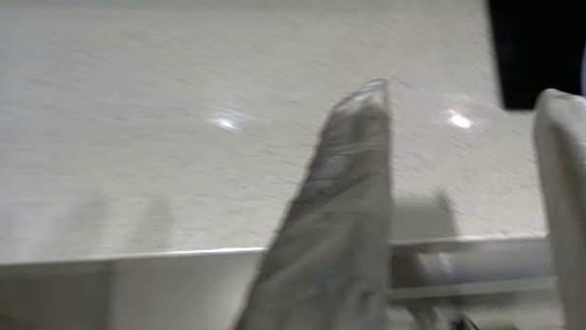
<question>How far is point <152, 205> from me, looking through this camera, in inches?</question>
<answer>Approx. 18.5 inches.</answer>
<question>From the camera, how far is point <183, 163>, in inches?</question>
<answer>Approx. 18.9 inches.</answer>
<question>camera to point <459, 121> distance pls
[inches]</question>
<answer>Approx. 18.8 inches.</answer>
